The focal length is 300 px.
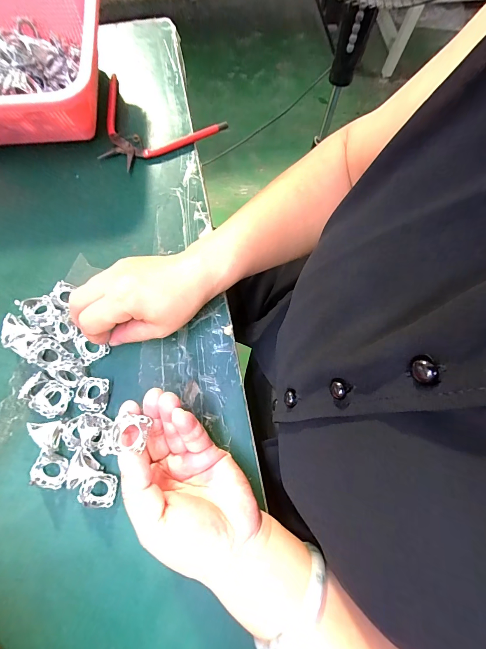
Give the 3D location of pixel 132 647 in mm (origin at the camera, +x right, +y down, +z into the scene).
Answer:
(-86, 251, 234)

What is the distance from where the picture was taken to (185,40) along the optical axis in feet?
4.451

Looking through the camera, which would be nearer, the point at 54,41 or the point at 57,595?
the point at 57,595

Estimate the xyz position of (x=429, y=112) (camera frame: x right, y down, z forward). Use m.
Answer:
(0.102, -0.116, 0.164)

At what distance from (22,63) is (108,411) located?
37.2 cm

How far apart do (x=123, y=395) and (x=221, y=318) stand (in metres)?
0.118

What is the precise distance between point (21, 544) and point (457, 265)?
370 mm

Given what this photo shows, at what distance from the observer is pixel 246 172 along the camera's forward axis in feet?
4.176

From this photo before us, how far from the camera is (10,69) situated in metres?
0.300

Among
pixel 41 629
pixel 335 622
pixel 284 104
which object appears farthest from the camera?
pixel 284 104

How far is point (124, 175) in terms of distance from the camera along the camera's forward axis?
1.142 feet

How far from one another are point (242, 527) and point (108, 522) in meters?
0.131

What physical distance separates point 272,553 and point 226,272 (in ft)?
0.695

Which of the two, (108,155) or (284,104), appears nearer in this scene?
(108,155)

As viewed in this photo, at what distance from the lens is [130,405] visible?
229mm

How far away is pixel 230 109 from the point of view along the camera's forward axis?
4.524 ft

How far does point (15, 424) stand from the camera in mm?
275

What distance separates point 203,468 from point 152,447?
1.67 inches

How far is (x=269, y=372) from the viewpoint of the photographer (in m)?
0.295

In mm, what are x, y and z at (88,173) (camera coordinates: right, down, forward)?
(-179, -175, 348)

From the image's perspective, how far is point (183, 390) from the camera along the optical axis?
28.2cm

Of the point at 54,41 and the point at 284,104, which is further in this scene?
the point at 284,104

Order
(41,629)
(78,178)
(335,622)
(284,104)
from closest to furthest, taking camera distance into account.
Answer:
(335,622) → (41,629) → (78,178) → (284,104)
